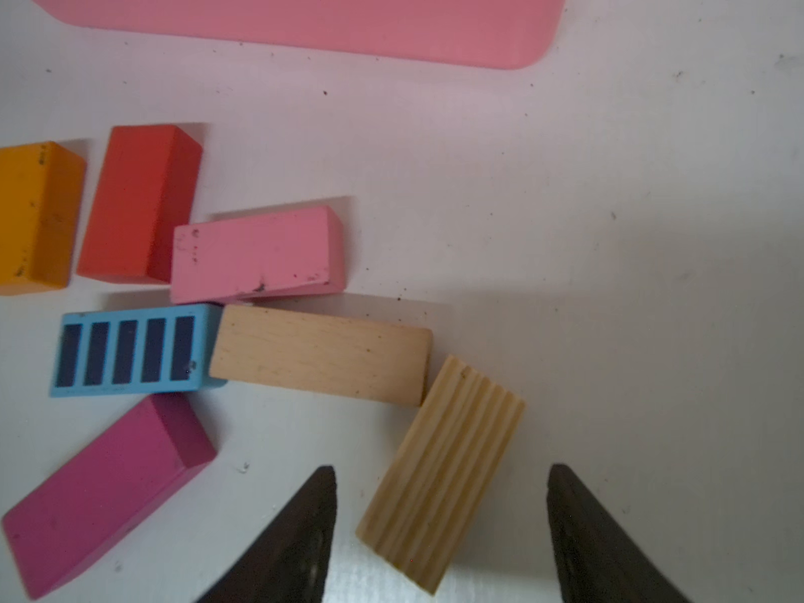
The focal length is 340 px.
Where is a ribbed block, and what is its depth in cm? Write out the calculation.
Position in the image: (462, 417)
Endpoints: (398, 452), (483, 497)
Span in the image = √((483 − 398)² + (497 − 452)²) = 96 px
Actual span ≈ 3.0 cm
Distance = focal length × actual span ÷ span in the image = 340 × 3.0 ÷ 96 = 10.6 cm
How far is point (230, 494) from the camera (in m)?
0.126
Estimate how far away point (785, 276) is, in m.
0.129
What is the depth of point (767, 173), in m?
0.138
